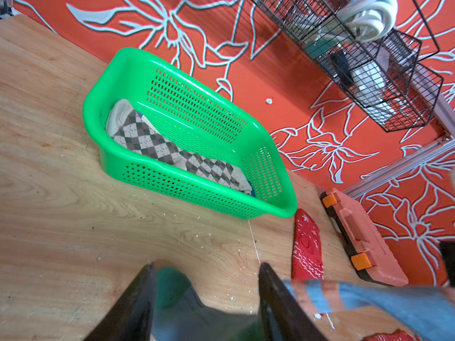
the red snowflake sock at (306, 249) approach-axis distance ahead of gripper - 251 millimeters.
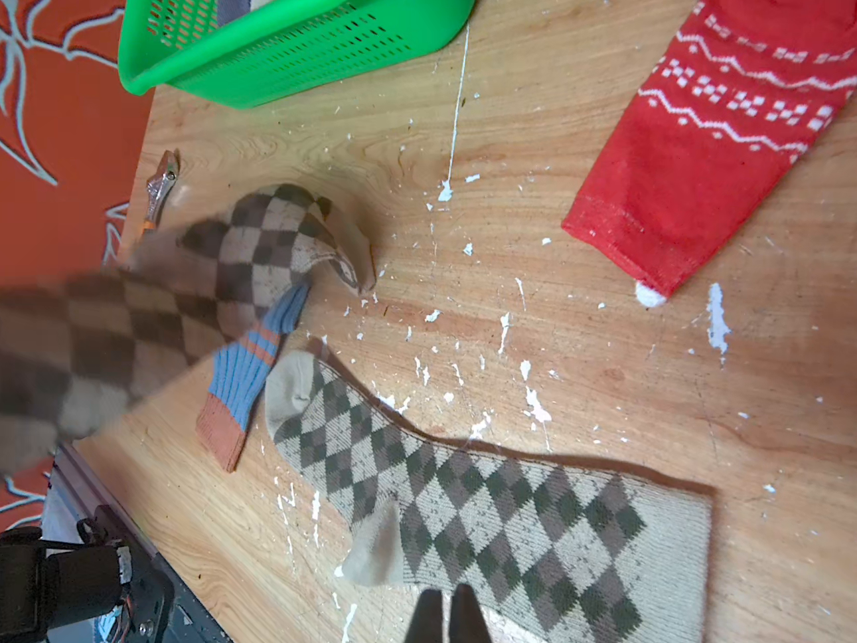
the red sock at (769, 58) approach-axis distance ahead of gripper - 163 millimeters.
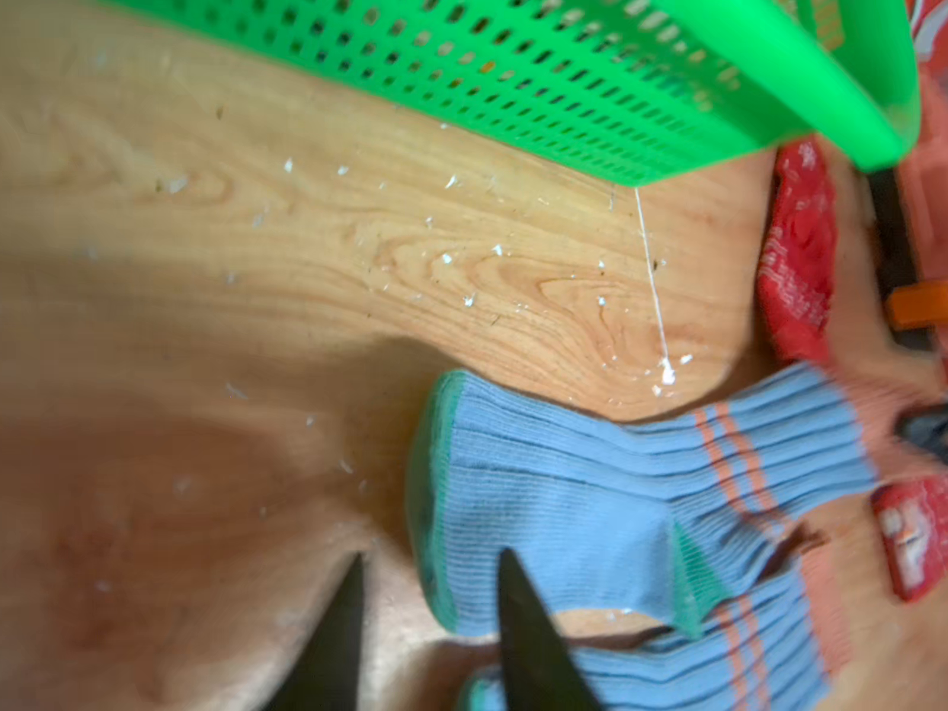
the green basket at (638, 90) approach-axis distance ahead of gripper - 86 millimeters.
